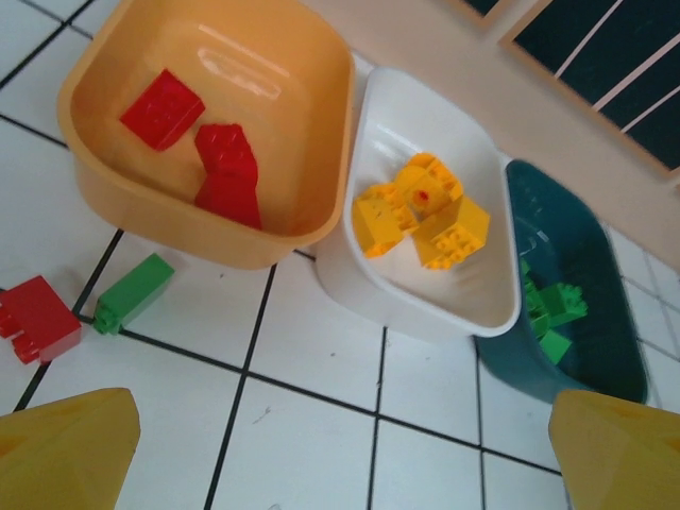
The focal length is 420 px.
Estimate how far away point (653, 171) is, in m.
0.569
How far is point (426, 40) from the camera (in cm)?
47.3
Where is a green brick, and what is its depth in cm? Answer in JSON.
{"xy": [138, 289], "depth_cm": 21.7}
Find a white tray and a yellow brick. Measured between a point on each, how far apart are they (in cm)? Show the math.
White tray: at (407, 119), depth ≈ 42.7 cm
Yellow brick: at (378, 234), depth ≈ 32.4 cm
Offset across the image ≈ 12.9 cm
Depth offset = 42.7 − 32.4 = 10.3 cm
Distance = √(offset across the image² + depth offset²) = √(12.9² + 10.3²) = 16.5 cm
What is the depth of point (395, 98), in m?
0.410
